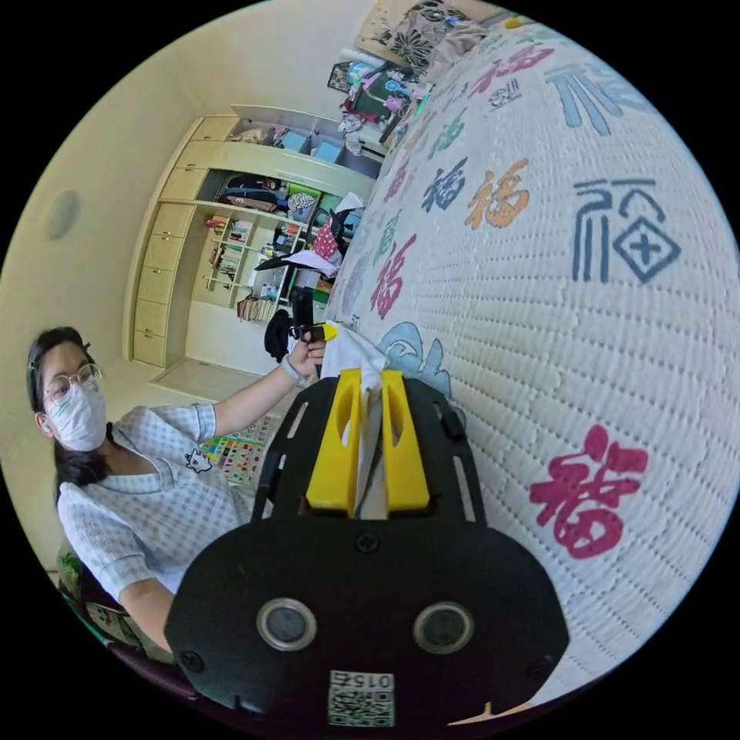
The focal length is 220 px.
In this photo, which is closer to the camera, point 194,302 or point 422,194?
point 422,194

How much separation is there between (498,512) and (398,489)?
0.186ft

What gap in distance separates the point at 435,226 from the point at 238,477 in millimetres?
1692

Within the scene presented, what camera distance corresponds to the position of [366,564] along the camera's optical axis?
0.039 meters

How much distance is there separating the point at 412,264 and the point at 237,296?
291.2 cm

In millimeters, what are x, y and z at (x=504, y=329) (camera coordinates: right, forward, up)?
(70, 96, 23)

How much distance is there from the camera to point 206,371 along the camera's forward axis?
7.701 ft

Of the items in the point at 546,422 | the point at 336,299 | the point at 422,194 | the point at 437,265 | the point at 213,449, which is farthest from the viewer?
the point at 213,449

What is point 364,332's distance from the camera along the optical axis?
0.301 metres

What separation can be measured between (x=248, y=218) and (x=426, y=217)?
106.60 inches

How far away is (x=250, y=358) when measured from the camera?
272.7 centimetres

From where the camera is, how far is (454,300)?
0.137 metres

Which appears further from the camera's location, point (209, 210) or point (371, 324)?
point (209, 210)

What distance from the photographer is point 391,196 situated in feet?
1.294

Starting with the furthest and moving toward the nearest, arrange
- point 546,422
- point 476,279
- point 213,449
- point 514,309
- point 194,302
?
point 194,302 → point 213,449 → point 476,279 → point 514,309 → point 546,422

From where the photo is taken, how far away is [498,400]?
0.094m

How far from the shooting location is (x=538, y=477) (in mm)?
64

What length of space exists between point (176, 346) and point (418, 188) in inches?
126.13

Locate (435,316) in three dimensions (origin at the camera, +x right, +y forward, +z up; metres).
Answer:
(0.051, 0.154, 0.043)

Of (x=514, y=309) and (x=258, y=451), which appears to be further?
(x=258, y=451)

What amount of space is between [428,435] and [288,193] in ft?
8.921

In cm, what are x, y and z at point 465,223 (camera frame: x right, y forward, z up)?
(7.6, 13.6, 11.7)

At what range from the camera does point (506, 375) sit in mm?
91
